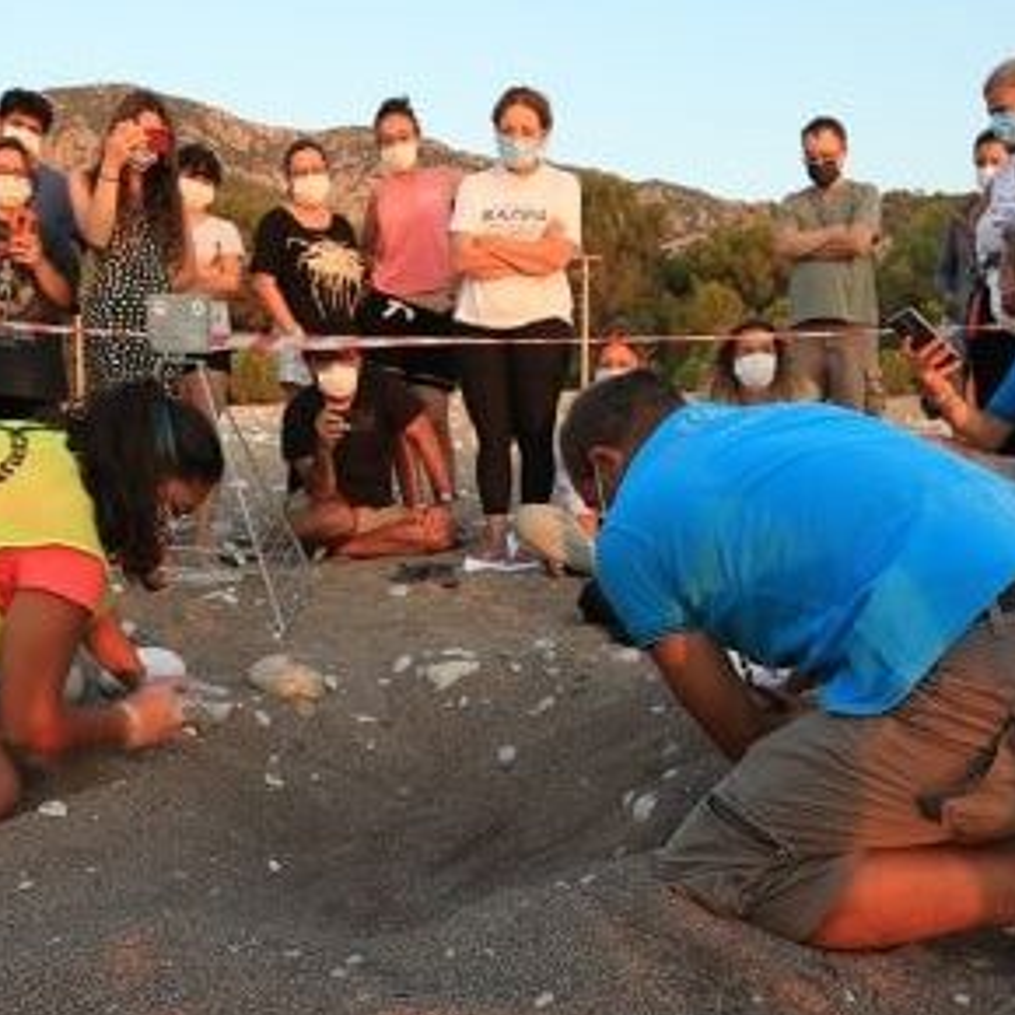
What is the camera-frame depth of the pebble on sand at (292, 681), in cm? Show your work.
Edge pixels: (249, 666), (327, 693)
Actual span across the view ≈ 24.9 cm
Span in pixels = √((327 - 249)² + (693 - 666)²) = 83 px
Focal length ≈ 1360 px
Distance = focal length × actual span / span in pixels = 1360 × 24.9 / 83 = 408.0 cm
